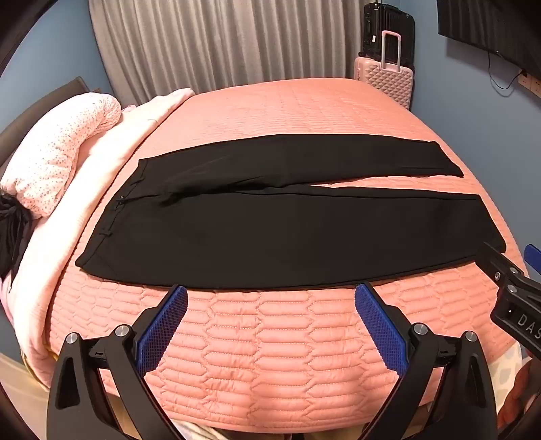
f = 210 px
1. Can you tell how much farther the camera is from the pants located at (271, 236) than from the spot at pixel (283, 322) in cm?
about 7.6cm
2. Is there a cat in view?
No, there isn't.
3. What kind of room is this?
A bedroom
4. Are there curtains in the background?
Yes, there are long grey curtains behind the bed.
